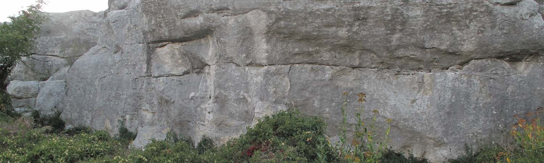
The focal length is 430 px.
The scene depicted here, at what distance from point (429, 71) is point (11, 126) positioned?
276 inches

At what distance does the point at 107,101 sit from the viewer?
8.77 meters

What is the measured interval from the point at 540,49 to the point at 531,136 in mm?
1396

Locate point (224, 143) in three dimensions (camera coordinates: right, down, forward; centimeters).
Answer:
(-79, 104, 720)

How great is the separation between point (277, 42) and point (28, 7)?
265 inches

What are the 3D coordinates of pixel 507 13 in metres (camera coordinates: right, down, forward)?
(3.38, -0.98, 6.18)

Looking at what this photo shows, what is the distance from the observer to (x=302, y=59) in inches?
277

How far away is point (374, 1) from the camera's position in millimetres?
6445

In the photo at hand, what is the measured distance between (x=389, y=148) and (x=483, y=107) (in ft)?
4.91

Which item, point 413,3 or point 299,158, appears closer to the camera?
point 299,158

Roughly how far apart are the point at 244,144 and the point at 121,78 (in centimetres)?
390

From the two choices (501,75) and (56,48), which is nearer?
(501,75)

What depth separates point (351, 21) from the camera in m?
6.62

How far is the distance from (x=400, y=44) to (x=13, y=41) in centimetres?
794

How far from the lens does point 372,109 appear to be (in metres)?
6.78

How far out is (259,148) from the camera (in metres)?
5.78

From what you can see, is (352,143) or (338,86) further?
(338,86)

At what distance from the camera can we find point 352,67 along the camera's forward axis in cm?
695

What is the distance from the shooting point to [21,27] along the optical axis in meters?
9.78

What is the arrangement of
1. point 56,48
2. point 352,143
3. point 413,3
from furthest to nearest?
point 56,48 → point 413,3 → point 352,143

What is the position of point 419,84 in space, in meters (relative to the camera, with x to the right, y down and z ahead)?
(2.29, 0.05, 6.69)

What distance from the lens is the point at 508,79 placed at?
6.39m

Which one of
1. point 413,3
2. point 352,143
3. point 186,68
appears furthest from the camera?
point 186,68
